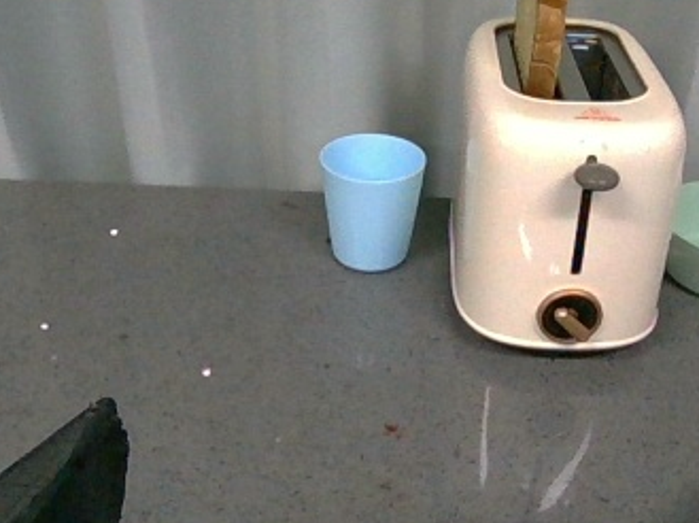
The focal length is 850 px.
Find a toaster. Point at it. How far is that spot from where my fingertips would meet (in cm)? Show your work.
Where the fingertips would meet: at (470, 431), depth ~ 10.2 cm
Toaster: at (570, 177), depth ~ 48.6 cm
Forward = object depth - fingertip depth = 48.6 - 10.2 = 38.4 cm
Right of the fingertips ~ 9.1 cm
Down from the fingertips ~ -6.4 cm
Total distance = sqrt(forward**2 + right**2 + down**2) = sqrt(38.4**2 + 9.1**2 + (-6.4)**2) = 40.0 cm
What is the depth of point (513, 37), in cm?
61.9
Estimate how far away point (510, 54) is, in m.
0.59
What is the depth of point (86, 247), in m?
0.66
